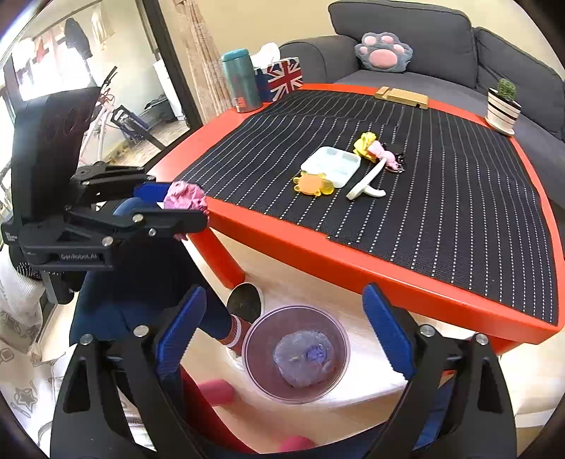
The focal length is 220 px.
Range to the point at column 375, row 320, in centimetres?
Estimated at 9.3 cm.
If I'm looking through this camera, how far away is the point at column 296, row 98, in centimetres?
That's 46.5 cm.
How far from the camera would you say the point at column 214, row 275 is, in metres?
0.754 m or so.
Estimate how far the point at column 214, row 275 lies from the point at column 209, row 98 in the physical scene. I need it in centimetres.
Close to 123.8 cm.
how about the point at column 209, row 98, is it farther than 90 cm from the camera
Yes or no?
yes
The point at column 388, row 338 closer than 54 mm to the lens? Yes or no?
no
